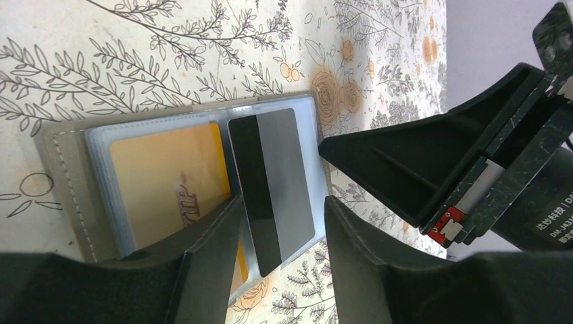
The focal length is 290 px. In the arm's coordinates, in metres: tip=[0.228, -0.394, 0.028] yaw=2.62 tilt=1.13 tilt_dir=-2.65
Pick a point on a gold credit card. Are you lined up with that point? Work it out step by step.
Gold credit card: pixel (169, 167)
Where the gripper would land if it went straight down: (264, 199)
Gap right in the image ≈ -0.054 m
Gap up in the image ≈ 0.017 m
Image right, in the arm's axes = (cos(yaw), sin(yaw)) = (cos(2.62), sin(2.62)) = (-0.867, 0.498)
Image up, in the arm's axes = (-sin(yaw), cos(yaw)) = (-0.498, -0.867)
Move = gap right × image right + gap up × image up = -0.054 × (-0.867, 0.498) + 0.017 × (-0.498, -0.867) = (0.038, -0.042) m
Goal = tip + move = (0.228, -0.394) + (0.038, -0.042) = (0.266, -0.436) m
Length of the move = √(0.038² + (-0.042)²) = 0.057 m
Lined up (within 0.02 m)? 0.057 ≥ 0.02, so no
